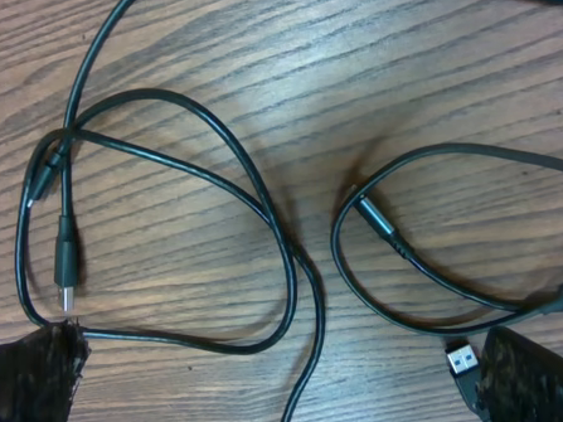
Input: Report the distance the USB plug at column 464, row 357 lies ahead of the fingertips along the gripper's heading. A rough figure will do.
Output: 8 centimeters.
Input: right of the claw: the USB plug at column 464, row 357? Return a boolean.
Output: True
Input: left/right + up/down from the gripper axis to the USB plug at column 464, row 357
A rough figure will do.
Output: Right 9 centimeters and down 8 centimeters.
